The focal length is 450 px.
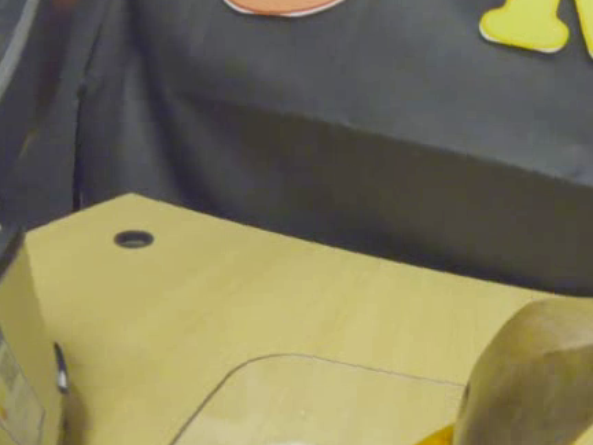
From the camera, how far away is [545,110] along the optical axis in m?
0.461

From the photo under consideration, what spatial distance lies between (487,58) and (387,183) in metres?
0.231

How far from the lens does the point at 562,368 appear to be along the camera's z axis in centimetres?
5.8

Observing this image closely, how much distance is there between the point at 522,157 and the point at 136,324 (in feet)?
1.594

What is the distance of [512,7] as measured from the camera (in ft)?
1.508

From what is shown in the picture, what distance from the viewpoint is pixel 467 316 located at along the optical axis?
46.4 centimetres

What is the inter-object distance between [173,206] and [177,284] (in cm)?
31.0

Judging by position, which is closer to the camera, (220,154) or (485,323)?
(485,323)

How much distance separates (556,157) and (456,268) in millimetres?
224

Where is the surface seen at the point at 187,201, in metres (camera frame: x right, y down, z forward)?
(-0.204, -0.042, 0.790)

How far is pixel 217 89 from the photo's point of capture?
2.267 ft

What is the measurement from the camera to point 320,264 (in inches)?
23.10

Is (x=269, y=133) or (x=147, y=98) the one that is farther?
(x=147, y=98)

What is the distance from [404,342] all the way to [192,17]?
67.9 centimetres

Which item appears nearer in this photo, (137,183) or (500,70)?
(500,70)

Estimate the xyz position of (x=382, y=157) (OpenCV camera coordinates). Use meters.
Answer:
(0.113, -0.099, 0.580)

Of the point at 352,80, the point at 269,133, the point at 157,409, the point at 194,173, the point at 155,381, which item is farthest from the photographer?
the point at 194,173

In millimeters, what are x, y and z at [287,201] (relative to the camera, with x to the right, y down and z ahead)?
(-15, -36, 680)

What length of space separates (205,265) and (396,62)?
0.380 metres

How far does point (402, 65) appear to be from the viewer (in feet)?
1.782

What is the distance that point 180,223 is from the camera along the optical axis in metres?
0.688

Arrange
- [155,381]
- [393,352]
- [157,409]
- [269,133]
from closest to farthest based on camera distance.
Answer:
[157,409] < [155,381] < [393,352] < [269,133]

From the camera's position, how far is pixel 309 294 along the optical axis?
0.498 meters
